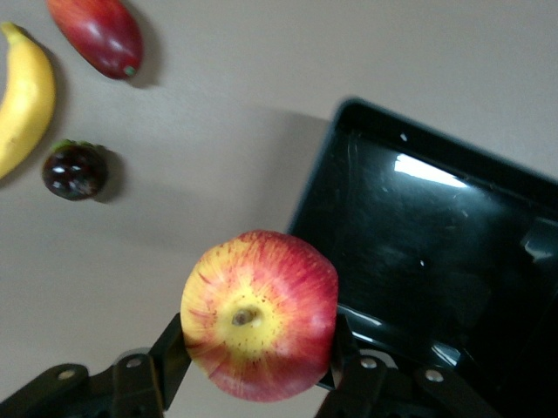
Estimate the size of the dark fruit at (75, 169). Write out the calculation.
Actual size ≈ 6.0 cm
Endpoints: (71, 199), (79, 143)
Size in the image = √((79 − 71)² + (199 − 143)²) = 57 px
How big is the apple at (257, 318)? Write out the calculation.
Actual size ≈ 6.6 cm
Endpoints: (248, 399), (267, 230)
Size in the image = √((267 − 248)² + (399 − 230)²) = 170 px
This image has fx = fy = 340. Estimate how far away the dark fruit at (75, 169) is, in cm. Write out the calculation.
Depth = focal length × actual size ÷ size in the image = 340 × 6.0 ÷ 57 = 35.8 cm
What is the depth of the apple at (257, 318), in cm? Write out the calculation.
Depth = focal length × actual size ÷ size in the image = 340 × 6.6 ÷ 170 = 13.2 cm
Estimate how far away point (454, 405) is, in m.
0.091
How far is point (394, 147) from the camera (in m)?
0.358
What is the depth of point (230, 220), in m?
0.387
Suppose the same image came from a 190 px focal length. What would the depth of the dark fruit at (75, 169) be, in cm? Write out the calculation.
Depth = focal length × actual size ÷ size in the image = 190 × 6.0 ÷ 57 = 20.0 cm
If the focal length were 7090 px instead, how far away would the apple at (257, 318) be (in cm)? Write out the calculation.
Depth = focal length × actual size ÷ size in the image = 7090 × 6.6 ÷ 170 = 275.3 cm
